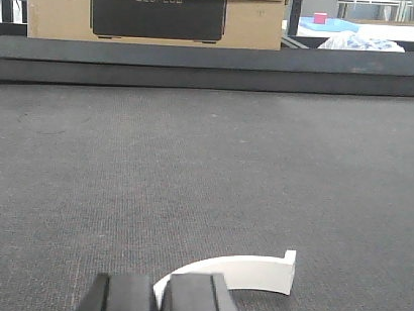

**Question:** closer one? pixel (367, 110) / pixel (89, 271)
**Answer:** Going with pixel (89, 271).

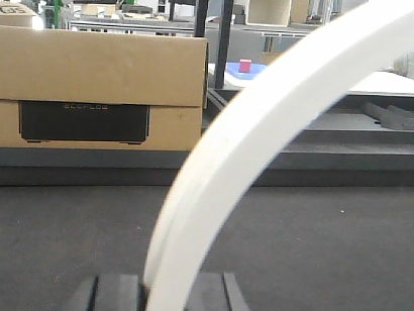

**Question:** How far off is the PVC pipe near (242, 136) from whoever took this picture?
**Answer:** I'd estimate 0.082 m.

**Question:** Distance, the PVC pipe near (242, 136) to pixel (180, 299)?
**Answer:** I'd say 0.030 m.

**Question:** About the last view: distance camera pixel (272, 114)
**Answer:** The camera is 0.082 m from pixel (272, 114).

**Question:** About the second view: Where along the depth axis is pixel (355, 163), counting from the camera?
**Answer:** It's about 1.057 m away.

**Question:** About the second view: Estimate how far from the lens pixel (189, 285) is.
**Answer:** Around 0.085 m.

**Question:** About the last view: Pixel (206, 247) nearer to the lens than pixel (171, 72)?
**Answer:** Yes.

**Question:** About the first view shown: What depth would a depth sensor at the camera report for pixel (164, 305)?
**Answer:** Approximately 0.093 m.

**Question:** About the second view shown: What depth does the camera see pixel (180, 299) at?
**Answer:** It's about 0.085 m away.

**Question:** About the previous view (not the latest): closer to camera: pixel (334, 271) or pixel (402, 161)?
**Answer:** Closer: pixel (334, 271)

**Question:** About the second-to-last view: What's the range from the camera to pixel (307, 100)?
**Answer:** 0.904 m or so.

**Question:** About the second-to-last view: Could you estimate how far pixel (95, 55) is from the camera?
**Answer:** Approximately 0.859 m.

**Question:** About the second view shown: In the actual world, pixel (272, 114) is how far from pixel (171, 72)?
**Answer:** They're about 0.858 m apart.

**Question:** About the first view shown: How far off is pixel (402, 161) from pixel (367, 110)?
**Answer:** 0.232 m

